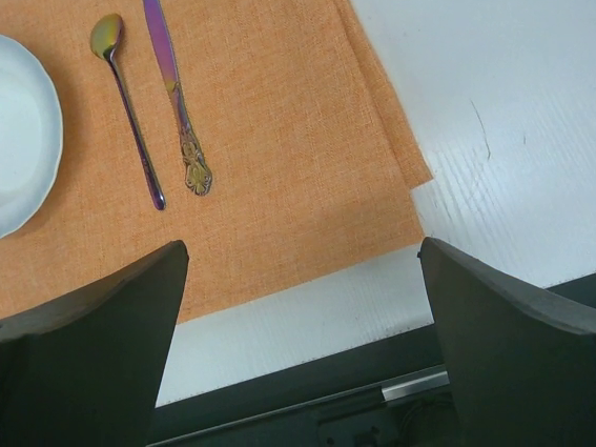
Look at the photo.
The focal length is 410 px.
I need to move sideways to line up with the spoon handle seen at <153, 188>, and the move is 14.4 cm left.
The side offset from the fingertips to the iridescent utensil seen at <198, 174> works out to 9.8 cm left.
The distance separating the plate seen at <14, 104> from the fingertips is 42.5 cm.
